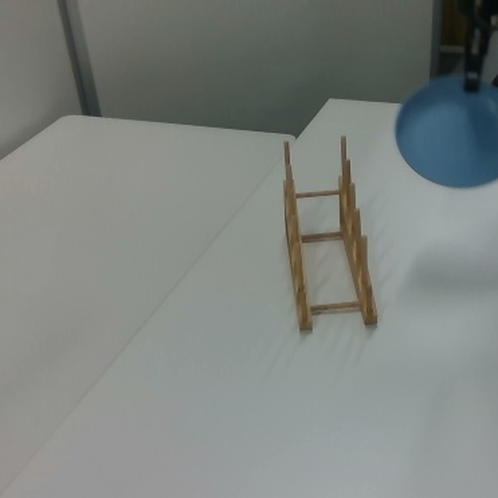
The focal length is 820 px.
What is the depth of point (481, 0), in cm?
114.1
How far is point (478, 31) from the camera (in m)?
1.173
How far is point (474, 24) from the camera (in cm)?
116.8
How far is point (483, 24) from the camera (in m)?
1.165
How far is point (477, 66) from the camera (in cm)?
121.7
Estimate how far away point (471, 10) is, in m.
1.155
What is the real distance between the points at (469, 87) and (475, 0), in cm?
14.9
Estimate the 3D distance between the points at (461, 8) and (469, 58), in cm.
6.9
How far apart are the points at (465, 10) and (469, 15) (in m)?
0.009
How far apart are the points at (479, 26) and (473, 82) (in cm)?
10.3
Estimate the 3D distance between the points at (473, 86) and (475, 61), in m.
0.070
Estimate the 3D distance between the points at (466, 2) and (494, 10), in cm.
4.1
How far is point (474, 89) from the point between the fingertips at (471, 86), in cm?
1.1
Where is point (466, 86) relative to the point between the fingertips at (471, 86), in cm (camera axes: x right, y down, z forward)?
-1.0, 0.2, -0.8
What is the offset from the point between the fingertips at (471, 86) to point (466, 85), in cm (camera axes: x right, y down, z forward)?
-1.1, 0.1, -0.9
